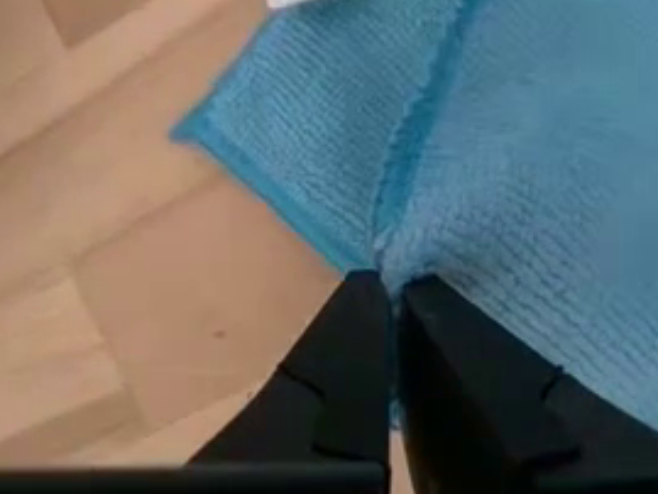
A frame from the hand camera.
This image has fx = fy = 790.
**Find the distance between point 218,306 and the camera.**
approx. 19.4 cm

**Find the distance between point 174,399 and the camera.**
approx. 19.8 cm

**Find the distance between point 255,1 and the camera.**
approx. 18.5 cm

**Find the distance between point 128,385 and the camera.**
approx. 20.0 cm

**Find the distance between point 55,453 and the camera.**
approx. 20.5 cm

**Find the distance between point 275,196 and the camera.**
approx. 18.7 cm

